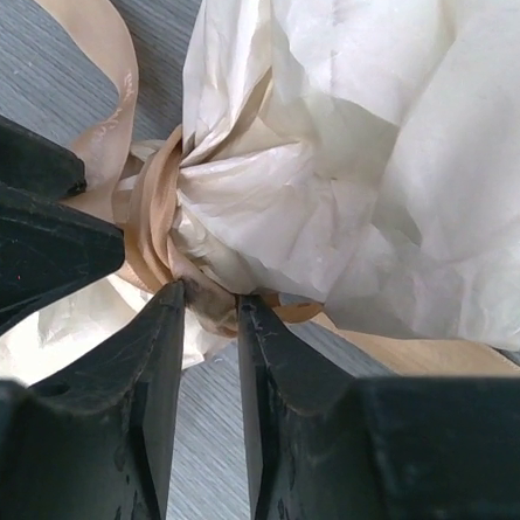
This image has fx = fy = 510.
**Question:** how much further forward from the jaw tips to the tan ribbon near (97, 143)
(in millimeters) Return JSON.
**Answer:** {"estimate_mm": 51}

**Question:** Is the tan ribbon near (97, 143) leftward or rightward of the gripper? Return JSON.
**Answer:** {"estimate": "left"}

